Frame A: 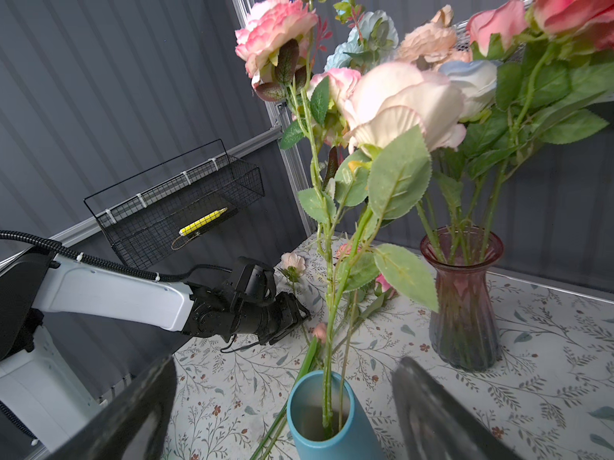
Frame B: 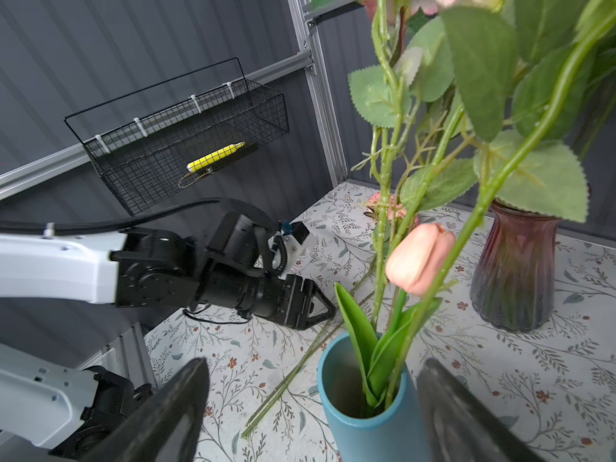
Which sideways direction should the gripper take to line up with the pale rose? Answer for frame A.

Right.

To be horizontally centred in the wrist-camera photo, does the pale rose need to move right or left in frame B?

Left.

